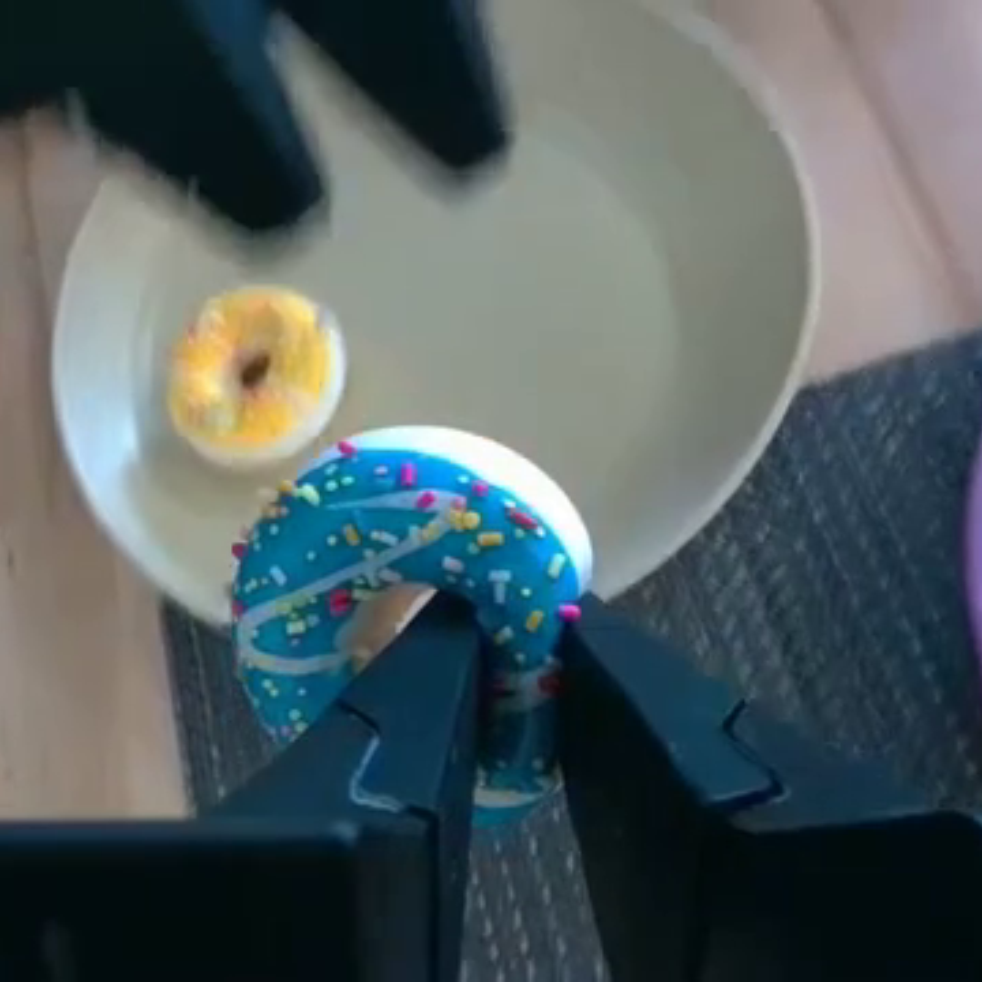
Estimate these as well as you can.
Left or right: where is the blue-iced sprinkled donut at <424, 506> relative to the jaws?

From what I can see, left.

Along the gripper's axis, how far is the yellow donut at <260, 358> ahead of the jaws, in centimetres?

About 13.2cm, forward only.

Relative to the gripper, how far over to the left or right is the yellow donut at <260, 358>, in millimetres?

Just about 59mm left.

